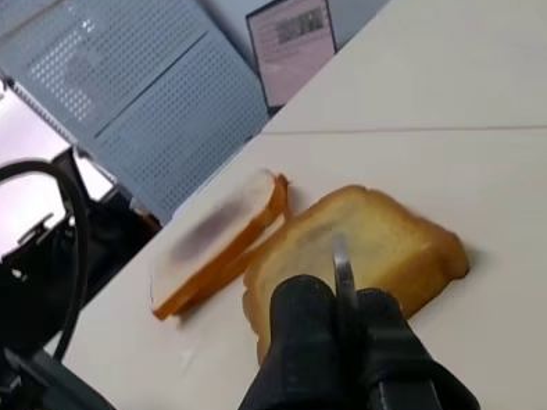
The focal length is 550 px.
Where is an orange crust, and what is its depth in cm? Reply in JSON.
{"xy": [214, 268], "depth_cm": 40.2}
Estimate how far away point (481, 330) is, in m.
0.220
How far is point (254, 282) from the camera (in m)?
0.334
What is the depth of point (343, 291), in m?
0.089
